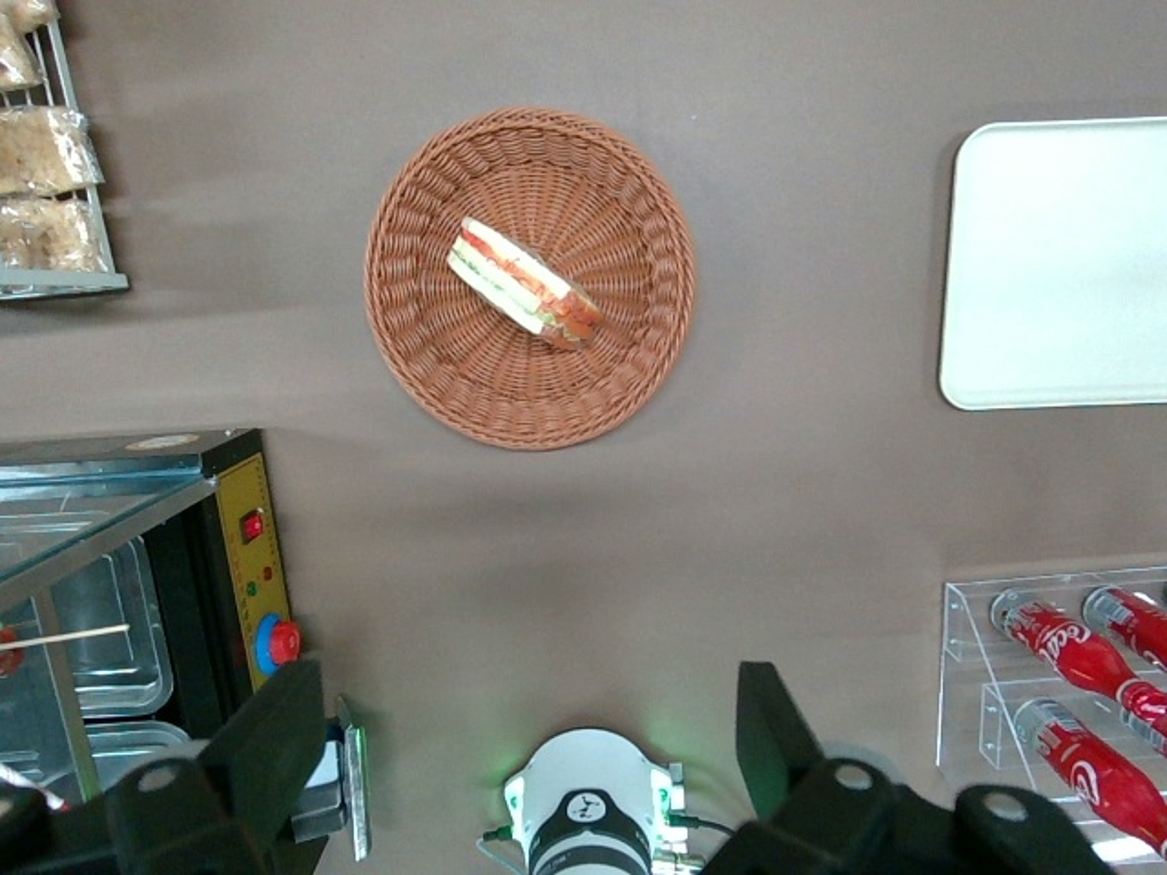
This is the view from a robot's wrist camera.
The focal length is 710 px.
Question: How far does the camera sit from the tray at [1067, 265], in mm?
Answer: around 675 millimeters

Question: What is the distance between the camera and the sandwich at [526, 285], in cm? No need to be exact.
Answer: around 57 centimeters

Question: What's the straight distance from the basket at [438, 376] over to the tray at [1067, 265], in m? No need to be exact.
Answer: around 0.61 meters

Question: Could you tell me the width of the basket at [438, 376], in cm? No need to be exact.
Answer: around 29 centimeters

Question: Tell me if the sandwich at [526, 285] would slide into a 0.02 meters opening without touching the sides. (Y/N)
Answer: N

